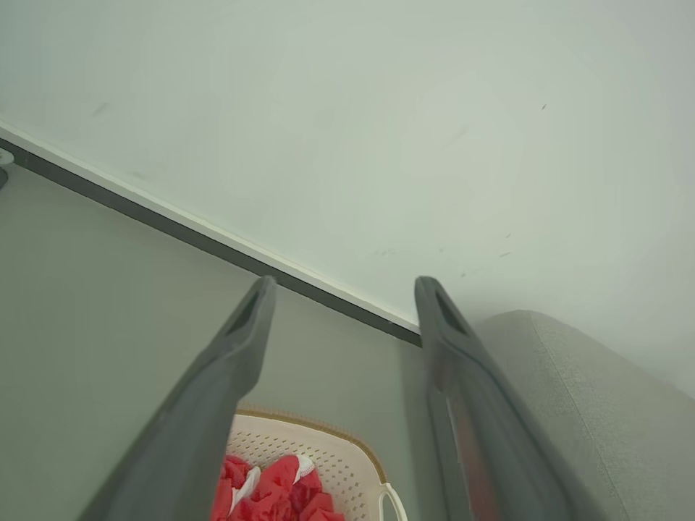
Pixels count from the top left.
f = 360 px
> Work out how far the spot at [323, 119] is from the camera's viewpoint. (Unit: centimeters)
That's 59.0 cm.
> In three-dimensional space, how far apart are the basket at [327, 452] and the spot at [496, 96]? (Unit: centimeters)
My estimate is 60.2 cm.
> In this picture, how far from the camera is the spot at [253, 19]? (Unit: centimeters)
I'd estimate 50.7 cm.
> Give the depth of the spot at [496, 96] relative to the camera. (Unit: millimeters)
Looks like 569 mm.
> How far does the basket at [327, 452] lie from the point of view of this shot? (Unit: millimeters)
Depth: 480 mm.
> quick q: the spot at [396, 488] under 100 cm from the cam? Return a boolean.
true
